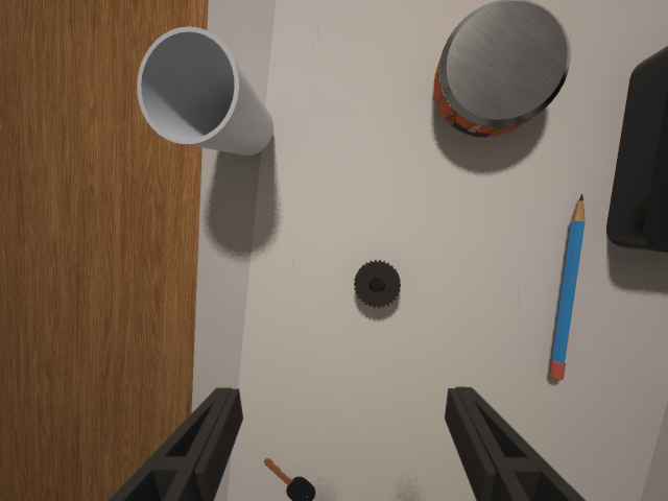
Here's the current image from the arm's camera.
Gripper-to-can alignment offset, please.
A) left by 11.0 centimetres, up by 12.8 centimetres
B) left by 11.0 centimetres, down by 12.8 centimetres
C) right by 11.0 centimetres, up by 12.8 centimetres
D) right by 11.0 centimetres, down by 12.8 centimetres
C) right by 11.0 centimetres, up by 12.8 centimetres

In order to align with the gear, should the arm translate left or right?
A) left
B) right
B) right

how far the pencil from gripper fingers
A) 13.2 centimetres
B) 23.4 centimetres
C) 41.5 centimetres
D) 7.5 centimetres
B) 23.4 centimetres

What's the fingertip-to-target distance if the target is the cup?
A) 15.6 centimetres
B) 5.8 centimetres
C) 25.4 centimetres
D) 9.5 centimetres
C) 25.4 centimetres

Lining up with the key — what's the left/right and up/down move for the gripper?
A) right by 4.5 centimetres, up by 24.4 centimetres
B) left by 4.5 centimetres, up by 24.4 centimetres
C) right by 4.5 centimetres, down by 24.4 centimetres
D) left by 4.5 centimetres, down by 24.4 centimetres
D) left by 4.5 centimetres, down by 24.4 centimetres

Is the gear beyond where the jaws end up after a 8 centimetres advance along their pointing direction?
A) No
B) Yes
B) Yes

